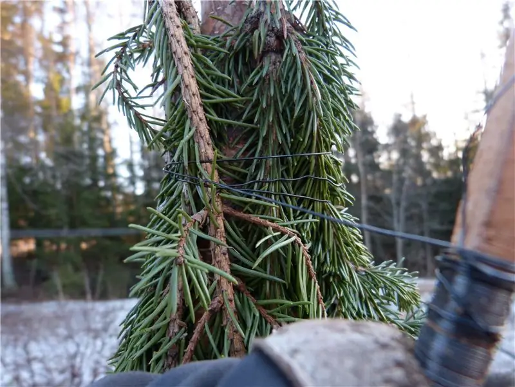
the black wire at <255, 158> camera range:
0.233 m
